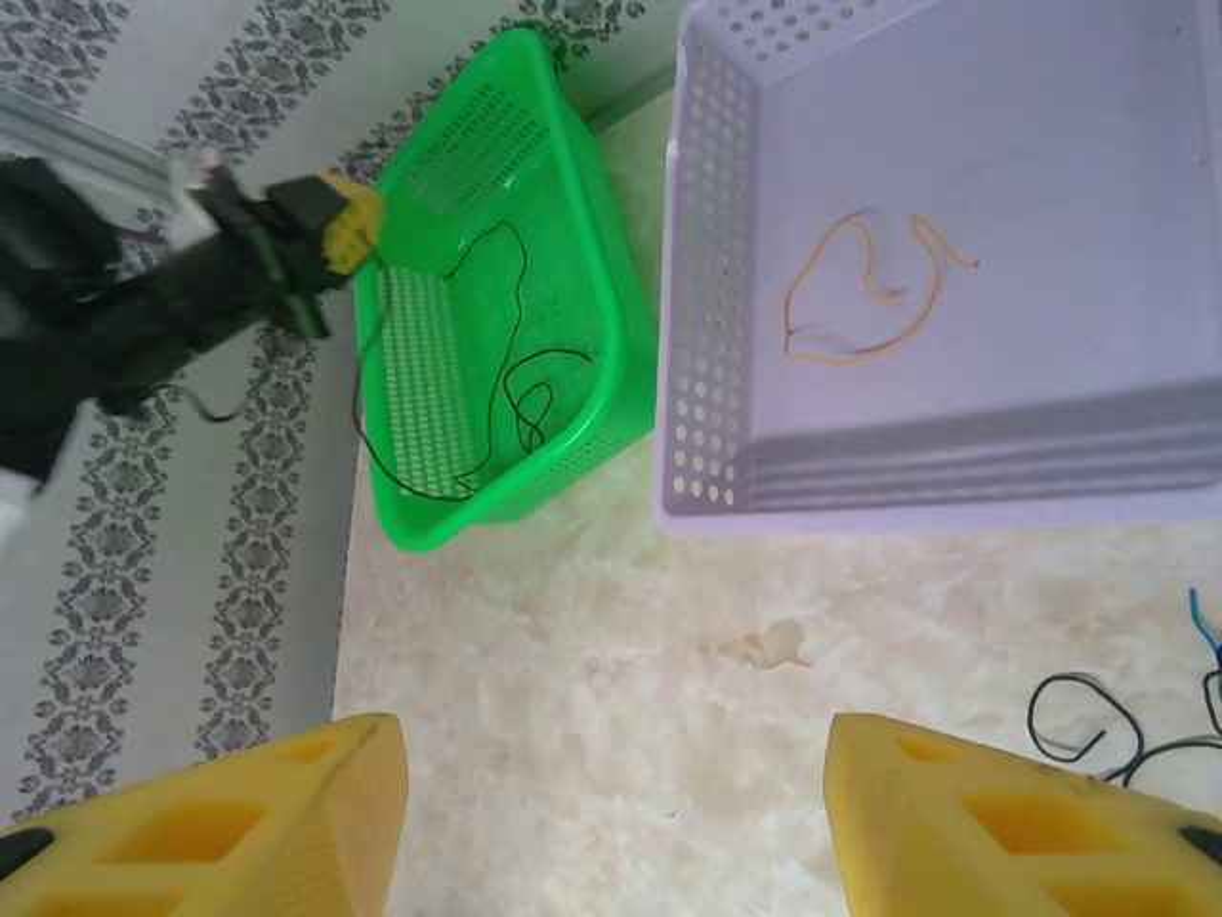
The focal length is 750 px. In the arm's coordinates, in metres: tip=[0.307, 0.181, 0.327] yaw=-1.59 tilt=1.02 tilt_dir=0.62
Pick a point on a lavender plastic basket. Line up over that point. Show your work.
Lavender plastic basket: at (1045, 128)
Spot straight below the gripper: (1135, 711)
Offset right in the picture ≈ 0.014 m, after correcting for the viewing angle (in raw pixels, the point is left of the landing spot)
Offset up in the picture ≈ 0.283 m
Picture right, in the arm's axes = (cos(yaw), sin(yaw)) = (cos(-1.59), sin(-1.59)) = (-0.019, -1.000)
Picture up, in the arm's axes = (-sin(yaw), cos(yaw)) = (1.000, -0.019)
Move = offset right × picture right + offset up × picture up = 0.014 × (-0.019, -1.000) + 0.283 × (1.000, -0.019) = (0.283, -0.019) m
New position = tip + move = (0.307, 0.181) + (0.283, -0.019) = (0.590, 0.162) m
Length of the move = √(0.283² + (-0.019)²) = 0.284 m
Lined up before the move (within 0.02 m)? 0.284 ≥ 0.02, so no
